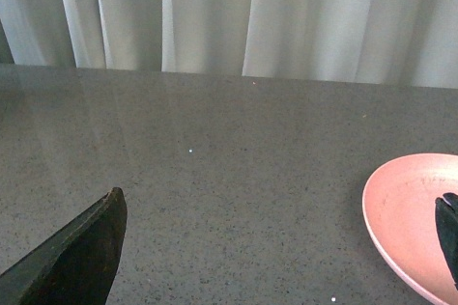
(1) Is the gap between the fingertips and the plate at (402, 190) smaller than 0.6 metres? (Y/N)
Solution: Y
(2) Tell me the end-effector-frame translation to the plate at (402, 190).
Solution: 0.181 metres to the right, then 0.227 metres down, then 0.275 metres forward
